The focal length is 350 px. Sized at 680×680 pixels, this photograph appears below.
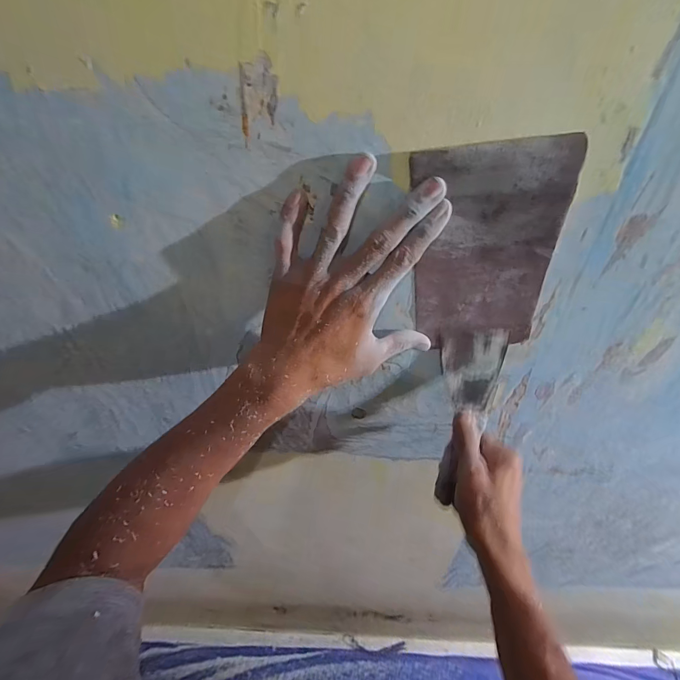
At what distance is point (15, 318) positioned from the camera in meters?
0.32

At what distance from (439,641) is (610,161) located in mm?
1451

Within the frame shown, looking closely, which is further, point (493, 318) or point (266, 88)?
point (493, 318)

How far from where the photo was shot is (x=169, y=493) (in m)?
0.27

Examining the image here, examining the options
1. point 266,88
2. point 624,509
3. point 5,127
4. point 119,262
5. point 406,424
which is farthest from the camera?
point 624,509

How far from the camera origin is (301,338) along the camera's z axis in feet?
0.85

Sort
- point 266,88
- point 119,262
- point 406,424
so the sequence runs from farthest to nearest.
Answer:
point 406,424
point 119,262
point 266,88

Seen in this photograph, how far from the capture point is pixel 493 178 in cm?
21.8

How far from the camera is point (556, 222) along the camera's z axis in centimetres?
23.4

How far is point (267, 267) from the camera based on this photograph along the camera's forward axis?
0.28 meters

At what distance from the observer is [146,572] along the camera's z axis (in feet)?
0.98

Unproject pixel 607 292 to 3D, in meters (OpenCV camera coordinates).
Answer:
(0.213, -0.038, 0.279)

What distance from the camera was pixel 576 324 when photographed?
0.30m

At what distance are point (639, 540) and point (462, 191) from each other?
0.72 metres

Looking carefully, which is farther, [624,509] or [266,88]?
[624,509]

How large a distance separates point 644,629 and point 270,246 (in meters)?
1.67

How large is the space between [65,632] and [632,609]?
1590 millimetres

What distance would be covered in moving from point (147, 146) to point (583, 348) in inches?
15.08

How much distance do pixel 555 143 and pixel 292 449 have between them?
0.40m

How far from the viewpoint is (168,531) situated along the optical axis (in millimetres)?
284

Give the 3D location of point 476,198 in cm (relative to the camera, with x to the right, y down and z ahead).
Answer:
(9.0, -9.3, 23.0)

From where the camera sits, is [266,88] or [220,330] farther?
[220,330]

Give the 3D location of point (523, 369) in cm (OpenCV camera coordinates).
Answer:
(17.9, 2.9, 34.0)
